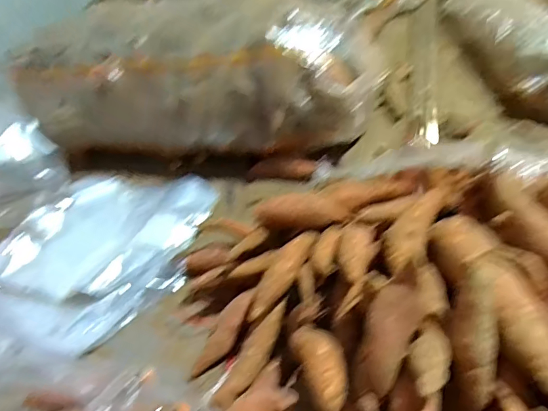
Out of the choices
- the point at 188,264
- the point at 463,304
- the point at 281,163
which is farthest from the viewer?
the point at 281,163

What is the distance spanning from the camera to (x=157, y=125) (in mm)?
786

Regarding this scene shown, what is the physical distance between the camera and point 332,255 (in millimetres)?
546

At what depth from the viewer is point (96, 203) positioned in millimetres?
783

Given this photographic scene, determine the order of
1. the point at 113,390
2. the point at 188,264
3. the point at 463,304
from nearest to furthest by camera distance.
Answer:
the point at 463,304 → the point at 113,390 → the point at 188,264

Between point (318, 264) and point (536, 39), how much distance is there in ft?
2.14

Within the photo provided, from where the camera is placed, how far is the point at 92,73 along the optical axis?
0.77 meters

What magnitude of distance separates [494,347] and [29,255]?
669 mm

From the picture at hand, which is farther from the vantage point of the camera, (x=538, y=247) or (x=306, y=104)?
(x=306, y=104)

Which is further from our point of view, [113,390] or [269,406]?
[113,390]

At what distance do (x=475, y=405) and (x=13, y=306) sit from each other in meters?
0.62

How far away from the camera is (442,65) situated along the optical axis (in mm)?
1036

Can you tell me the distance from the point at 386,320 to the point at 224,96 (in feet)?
1.54

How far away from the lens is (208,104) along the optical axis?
749mm

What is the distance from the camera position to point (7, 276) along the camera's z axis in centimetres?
66.9

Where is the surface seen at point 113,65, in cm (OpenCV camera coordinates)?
(-26.9, -23.2, 76.3)

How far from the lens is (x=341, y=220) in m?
0.62

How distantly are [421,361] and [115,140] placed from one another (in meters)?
0.66

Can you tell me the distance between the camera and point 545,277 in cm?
41.5

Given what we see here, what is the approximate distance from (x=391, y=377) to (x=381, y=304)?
7.2 cm

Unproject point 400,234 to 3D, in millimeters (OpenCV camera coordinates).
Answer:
(146, 34, 507)

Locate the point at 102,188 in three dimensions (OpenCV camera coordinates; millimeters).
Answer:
(-312, -29, 811)

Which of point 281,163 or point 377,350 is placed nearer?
point 377,350
